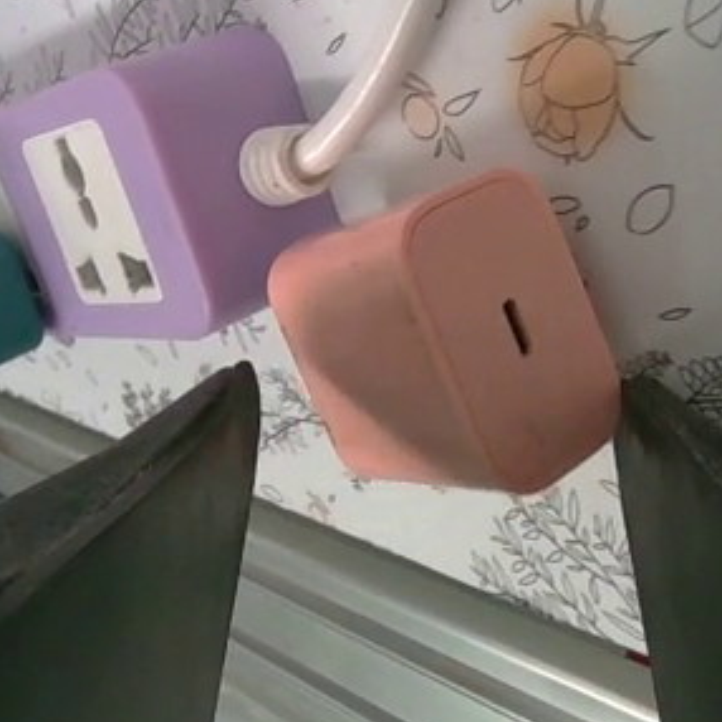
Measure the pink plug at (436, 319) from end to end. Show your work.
Physical span ~ 3.9 cm
Opposite edges: (394, 211), (504, 490)
Span in pixels = sqrt((504 - 394)**2 + (490 - 211)**2) = 300 px
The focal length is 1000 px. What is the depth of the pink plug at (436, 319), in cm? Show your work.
Distance from the camera = focal length * physical span / span in pixels = 1000 * 3.9 / 300 = 13.0 cm
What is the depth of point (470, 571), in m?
0.196
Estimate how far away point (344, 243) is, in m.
0.135
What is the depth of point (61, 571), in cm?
7.7
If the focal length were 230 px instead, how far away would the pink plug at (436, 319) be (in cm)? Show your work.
Distance from the camera = focal length * physical span / span in pixels = 230 * 3.9 / 300 = 3.0 cm
